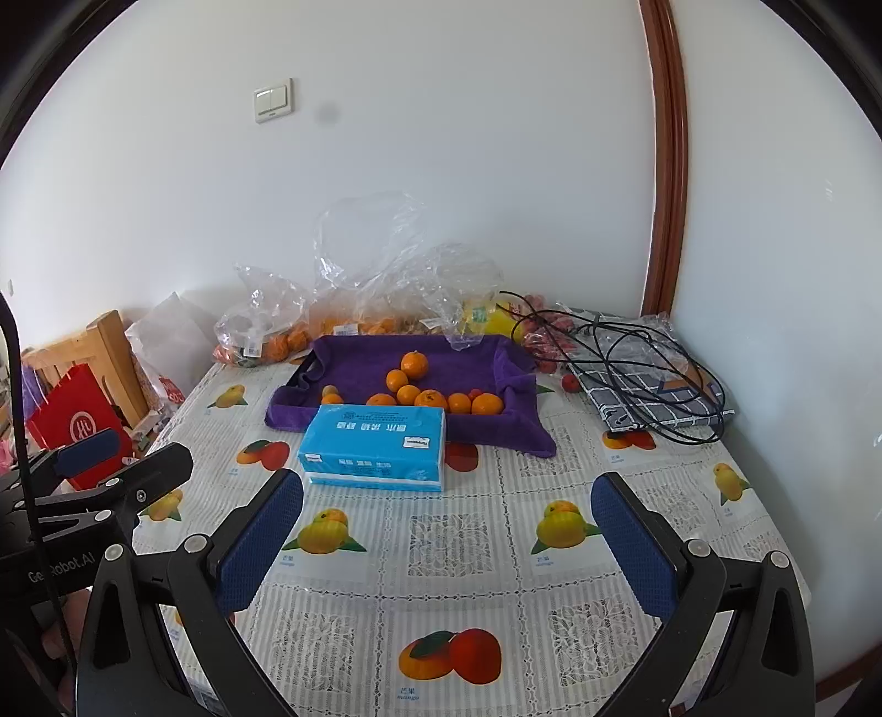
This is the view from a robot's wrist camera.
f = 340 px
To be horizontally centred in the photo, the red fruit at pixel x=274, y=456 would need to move right.
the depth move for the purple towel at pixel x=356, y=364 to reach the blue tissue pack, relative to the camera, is closer
